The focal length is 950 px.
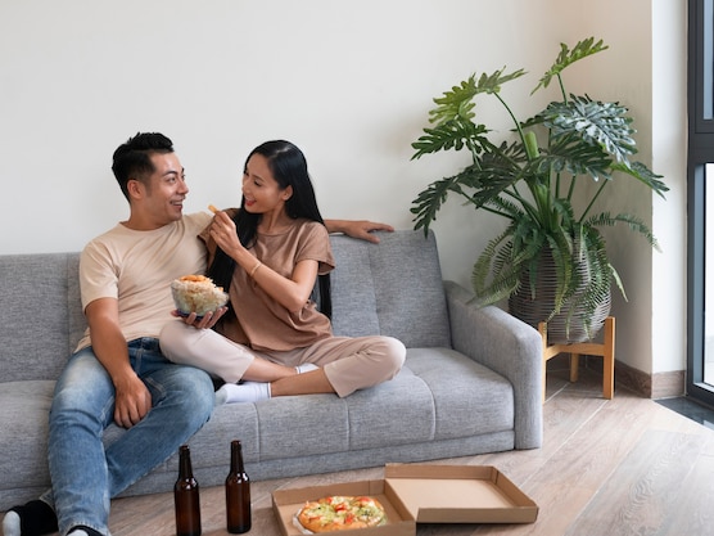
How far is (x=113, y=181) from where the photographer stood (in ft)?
11.8

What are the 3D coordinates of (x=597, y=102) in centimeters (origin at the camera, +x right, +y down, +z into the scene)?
(95, -65, 372)

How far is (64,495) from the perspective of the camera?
2490 millimetres

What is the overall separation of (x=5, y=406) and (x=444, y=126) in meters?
1.87

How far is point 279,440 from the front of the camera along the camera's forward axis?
2926mm

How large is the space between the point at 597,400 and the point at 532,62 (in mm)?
1463

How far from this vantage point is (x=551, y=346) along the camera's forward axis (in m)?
3.76

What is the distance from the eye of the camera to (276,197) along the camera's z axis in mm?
3268

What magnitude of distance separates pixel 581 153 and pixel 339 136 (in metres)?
0.98

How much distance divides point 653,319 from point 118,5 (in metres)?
2.39

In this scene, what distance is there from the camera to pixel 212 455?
9.40ft

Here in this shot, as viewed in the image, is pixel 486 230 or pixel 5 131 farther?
pixel 486 230

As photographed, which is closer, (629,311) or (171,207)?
(171,207)

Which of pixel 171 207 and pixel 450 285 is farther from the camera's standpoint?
pixel 450 285

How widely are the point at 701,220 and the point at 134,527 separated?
7.93 feet

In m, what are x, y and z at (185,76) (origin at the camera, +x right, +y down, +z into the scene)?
(-0.66, -0.73, 3.64)

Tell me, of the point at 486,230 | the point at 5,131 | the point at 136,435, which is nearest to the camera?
the point at 136,435

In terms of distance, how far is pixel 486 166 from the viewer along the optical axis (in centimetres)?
366

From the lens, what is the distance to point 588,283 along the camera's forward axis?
11.7 feet

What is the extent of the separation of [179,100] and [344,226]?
80 centimetres

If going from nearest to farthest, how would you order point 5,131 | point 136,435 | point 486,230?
point 136,435, point 5,131, point 486,230

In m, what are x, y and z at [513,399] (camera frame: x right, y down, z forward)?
(0.52, 0.44, 3.18)

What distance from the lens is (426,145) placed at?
12.1 feet
